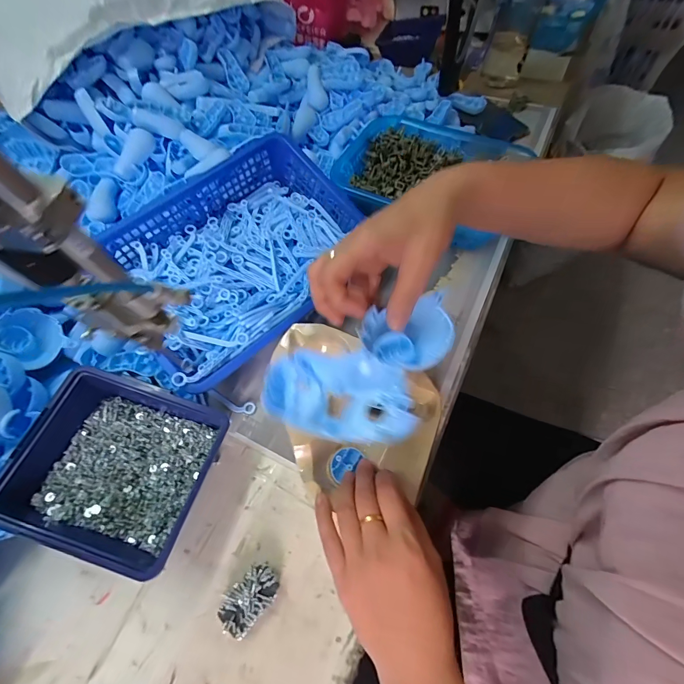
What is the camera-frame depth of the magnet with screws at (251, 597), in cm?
30.2
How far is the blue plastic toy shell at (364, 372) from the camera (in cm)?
27.5
